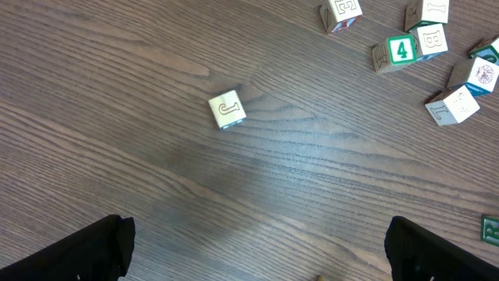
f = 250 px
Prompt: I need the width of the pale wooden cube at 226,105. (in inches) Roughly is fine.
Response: about 1 in

